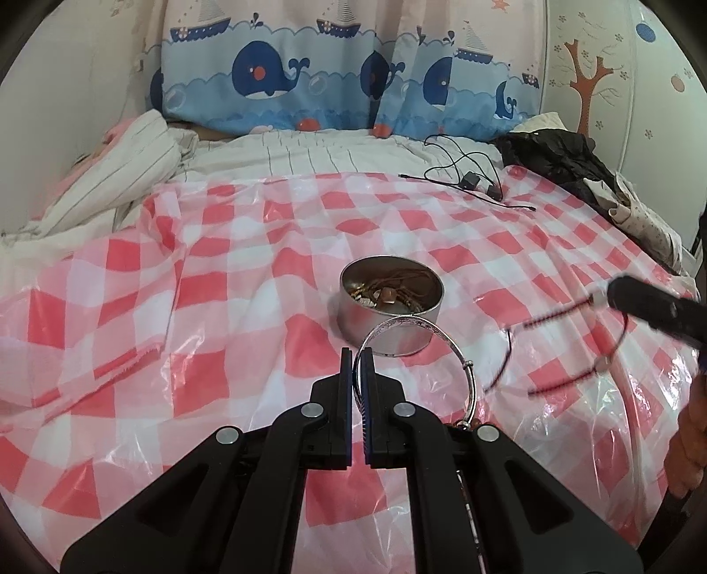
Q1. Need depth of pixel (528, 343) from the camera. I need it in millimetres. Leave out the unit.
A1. 236

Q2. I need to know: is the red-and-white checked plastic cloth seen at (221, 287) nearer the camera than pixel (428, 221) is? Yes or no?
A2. Yes

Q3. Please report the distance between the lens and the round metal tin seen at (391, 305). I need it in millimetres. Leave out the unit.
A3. 277

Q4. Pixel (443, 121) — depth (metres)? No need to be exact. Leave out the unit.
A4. 0.86

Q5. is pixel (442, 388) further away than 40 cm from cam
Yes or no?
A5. No

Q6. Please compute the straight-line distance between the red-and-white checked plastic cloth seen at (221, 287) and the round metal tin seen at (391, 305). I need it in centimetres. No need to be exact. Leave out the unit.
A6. 18

